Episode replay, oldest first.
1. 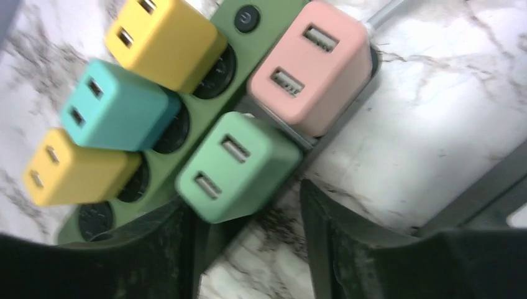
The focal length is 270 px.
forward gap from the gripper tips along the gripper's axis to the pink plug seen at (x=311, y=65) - 0.6 cm.
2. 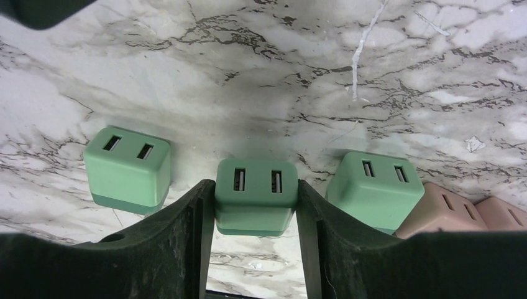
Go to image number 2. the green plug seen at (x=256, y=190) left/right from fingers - Right 0.1 cm.
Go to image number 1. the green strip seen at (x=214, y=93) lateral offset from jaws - Left 2.4 cm.
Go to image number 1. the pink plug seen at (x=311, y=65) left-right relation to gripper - Right.
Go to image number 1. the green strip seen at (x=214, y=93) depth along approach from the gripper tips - 4.4 cm.
